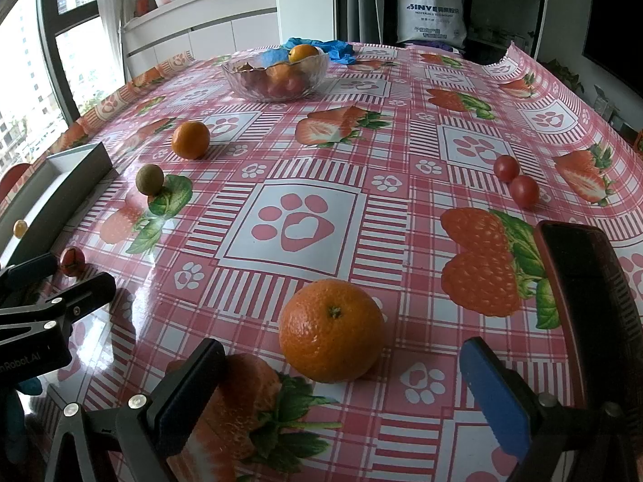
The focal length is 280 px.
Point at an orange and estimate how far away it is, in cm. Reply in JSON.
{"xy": [331, 324], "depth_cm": 9.0}
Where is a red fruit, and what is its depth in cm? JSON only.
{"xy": [522, 189], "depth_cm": 15.5}
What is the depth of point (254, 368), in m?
0.106
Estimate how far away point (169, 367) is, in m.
0.105
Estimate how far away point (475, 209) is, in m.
0.161
